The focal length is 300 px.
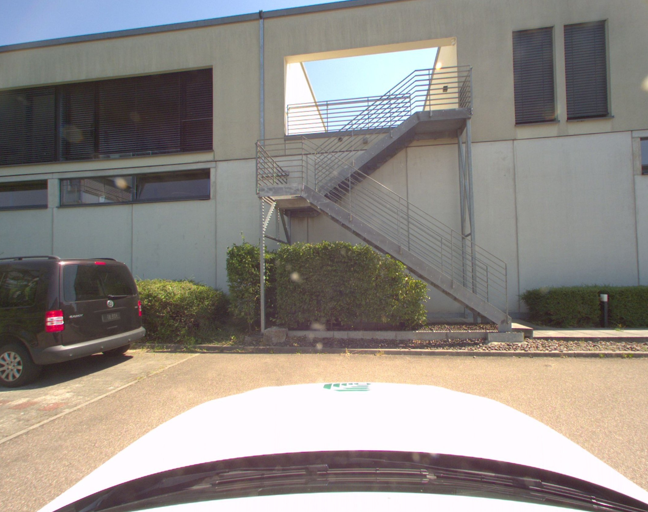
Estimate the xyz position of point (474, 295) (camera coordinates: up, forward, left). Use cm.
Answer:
(-93, 678, -360)

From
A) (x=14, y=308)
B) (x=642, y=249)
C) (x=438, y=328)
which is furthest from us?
(x=642, y=249)

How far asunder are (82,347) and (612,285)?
11366mm

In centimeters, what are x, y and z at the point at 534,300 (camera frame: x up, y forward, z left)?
(-106, 681, -514)

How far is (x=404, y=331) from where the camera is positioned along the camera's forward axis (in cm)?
591

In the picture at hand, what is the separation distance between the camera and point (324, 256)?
20.4 feet

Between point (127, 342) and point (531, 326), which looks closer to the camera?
point (127, 342)

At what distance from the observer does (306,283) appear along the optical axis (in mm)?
6295

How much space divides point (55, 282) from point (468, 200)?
26.9ft

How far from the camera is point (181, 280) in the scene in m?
8.43

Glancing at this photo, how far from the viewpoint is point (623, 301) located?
6.02m

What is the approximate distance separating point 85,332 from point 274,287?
11.5 feet

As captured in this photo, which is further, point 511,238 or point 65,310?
point 511,238

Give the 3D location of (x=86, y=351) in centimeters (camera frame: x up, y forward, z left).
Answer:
(-143, 467, 357)

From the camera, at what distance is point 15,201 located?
13.9 meters

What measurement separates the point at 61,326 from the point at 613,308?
407 inches

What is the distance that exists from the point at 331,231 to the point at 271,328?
3.43 metres

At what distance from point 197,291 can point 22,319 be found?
9.43ft

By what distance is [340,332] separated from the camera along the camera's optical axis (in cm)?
615

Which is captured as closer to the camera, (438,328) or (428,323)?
(438,328)

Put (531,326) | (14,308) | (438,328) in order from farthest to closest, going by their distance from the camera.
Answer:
(531,326) → (438,328) → (14,308)

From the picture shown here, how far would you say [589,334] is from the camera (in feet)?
17.7

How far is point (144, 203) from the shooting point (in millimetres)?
9854
